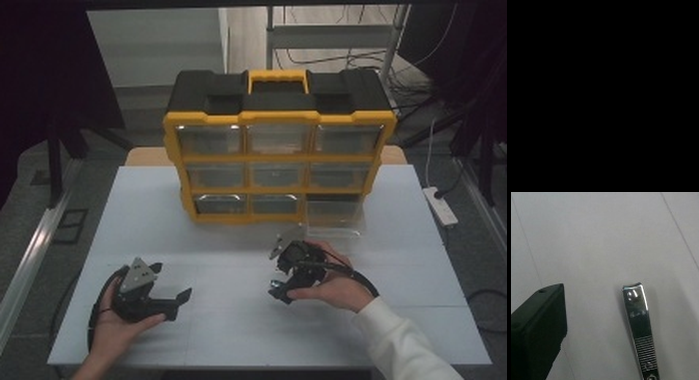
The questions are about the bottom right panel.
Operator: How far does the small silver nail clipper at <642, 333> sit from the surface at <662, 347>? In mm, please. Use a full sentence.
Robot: A straight line from the surface at <662, 347> to the small silver nail clipper at <642, 333> would be 17 mm long.
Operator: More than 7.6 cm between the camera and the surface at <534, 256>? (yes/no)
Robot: yes
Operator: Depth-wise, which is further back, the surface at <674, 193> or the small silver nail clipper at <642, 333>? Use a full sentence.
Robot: For the surface at <674, 193> versus the small silver nail clipper at <642, 333>, the deeper object is the surface at <674, 193>.
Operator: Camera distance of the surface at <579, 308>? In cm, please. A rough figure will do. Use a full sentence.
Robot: The surface at <579, 308> lies at roughly 14 cm from the camera.
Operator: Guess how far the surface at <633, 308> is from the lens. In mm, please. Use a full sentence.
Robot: The surface at <633, 308> sits 122 mm from the camera.
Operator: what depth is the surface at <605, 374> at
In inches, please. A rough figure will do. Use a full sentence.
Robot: From the lens, the surface at <605, 374> is about 5 in away.
